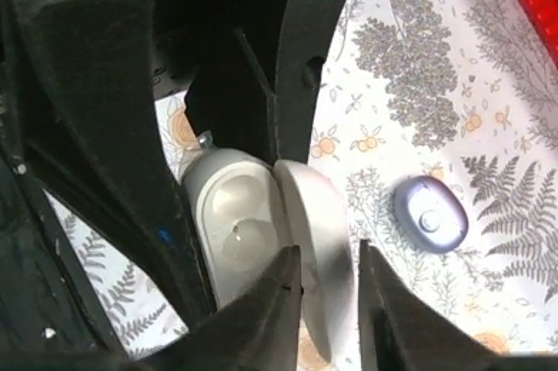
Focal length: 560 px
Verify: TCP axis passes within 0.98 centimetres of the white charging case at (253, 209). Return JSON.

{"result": false}

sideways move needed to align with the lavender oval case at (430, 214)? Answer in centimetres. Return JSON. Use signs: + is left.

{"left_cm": -7.3}

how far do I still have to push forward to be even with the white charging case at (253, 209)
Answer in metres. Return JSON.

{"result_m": 0.012}

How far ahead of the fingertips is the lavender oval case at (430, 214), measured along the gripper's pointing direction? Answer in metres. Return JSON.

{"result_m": 0.176}

